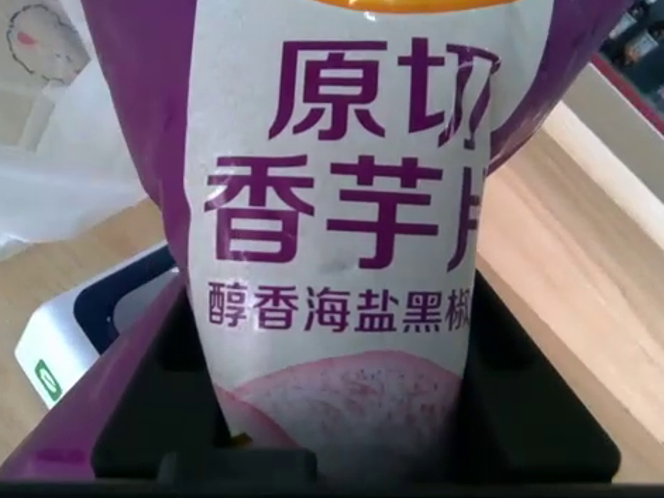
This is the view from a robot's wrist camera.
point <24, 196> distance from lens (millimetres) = 167
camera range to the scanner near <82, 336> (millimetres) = 176
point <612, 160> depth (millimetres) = 270
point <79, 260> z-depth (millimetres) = 238
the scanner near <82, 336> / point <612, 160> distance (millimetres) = 286
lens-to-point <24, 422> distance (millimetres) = 195
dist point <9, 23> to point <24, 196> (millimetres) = 219
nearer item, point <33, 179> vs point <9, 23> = point <33, 179>
